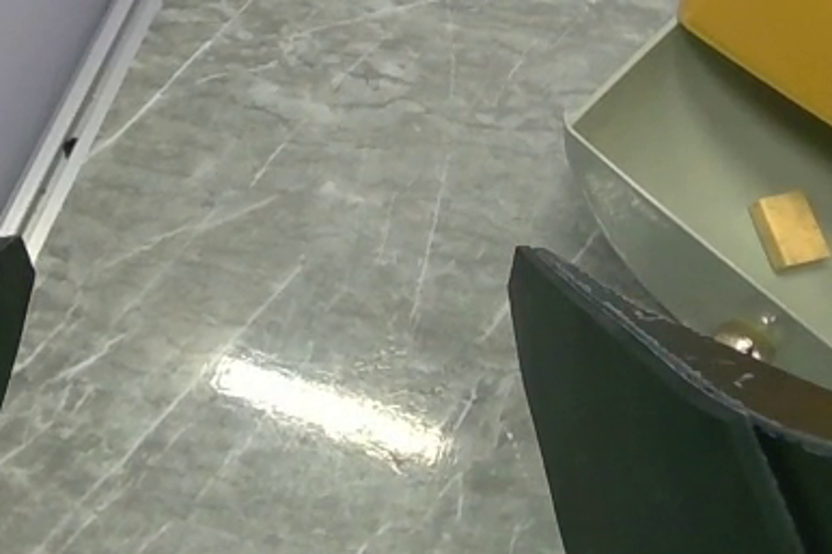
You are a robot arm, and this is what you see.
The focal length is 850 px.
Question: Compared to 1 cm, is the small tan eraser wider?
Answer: yes

